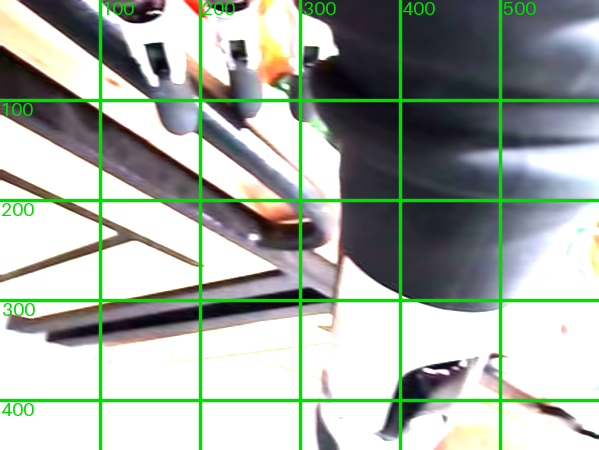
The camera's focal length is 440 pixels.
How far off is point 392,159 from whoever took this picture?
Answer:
2.7 inches
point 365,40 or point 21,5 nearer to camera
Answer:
point 365,40
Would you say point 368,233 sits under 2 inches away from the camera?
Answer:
no
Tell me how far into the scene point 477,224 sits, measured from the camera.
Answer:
2.8 inches
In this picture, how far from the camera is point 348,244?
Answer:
3.5 inches
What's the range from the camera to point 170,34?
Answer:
5.1 inches
